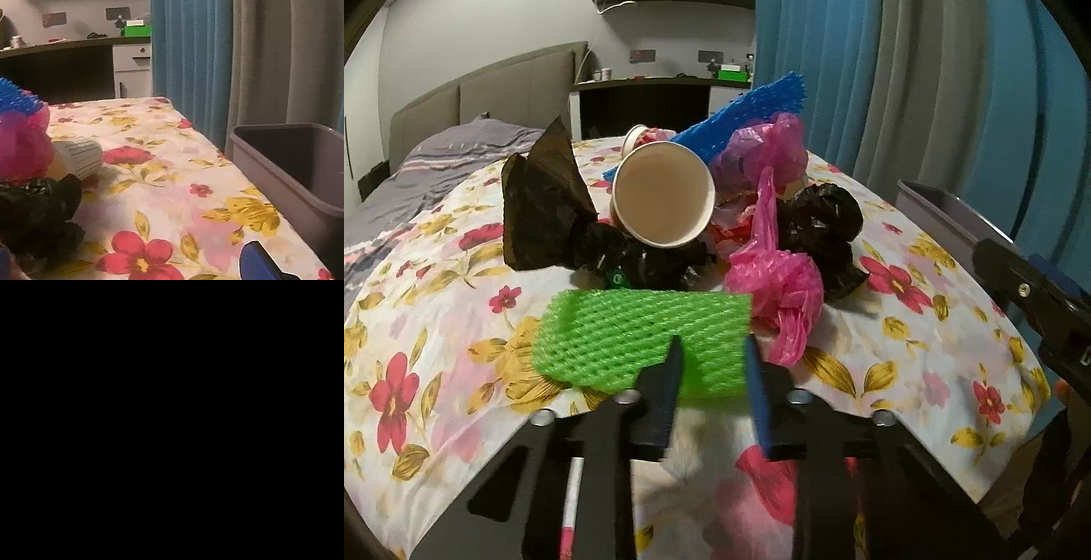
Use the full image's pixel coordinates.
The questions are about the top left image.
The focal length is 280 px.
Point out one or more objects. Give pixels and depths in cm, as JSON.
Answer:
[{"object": "grey plastic bin", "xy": [319, 183], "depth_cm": 48.3}]

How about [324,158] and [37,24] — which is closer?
[324,158]

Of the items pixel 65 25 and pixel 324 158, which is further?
pixel 65 25

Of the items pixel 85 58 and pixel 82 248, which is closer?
pixel 82 248

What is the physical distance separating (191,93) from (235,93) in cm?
34.7

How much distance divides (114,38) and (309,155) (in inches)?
47.56

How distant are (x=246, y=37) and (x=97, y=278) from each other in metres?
0.524

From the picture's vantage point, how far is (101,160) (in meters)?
0.344

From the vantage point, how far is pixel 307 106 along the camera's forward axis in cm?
49.2

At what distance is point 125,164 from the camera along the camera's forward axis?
1.262ft

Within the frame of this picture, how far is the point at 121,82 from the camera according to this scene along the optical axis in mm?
1485

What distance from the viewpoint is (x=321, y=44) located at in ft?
1.441

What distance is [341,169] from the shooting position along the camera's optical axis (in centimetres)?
43.3

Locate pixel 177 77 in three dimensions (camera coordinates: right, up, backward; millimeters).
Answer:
(27, 252, -1120)

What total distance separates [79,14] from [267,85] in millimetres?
1669

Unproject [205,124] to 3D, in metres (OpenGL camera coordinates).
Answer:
(0.100, 0.046, -0.837)

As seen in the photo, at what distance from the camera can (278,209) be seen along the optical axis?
30.1 cm

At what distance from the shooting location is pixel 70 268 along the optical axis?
0.204m
